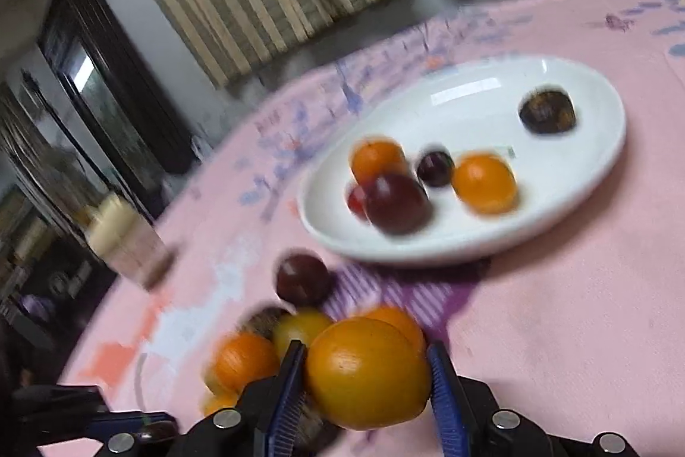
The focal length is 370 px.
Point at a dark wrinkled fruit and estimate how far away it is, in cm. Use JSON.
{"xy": [396, 200], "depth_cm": 21.7}
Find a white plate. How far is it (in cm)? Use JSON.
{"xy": [462, 109], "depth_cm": 31.7}
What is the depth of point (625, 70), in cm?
24.1
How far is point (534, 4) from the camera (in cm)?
46.7
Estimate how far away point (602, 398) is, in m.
0.12
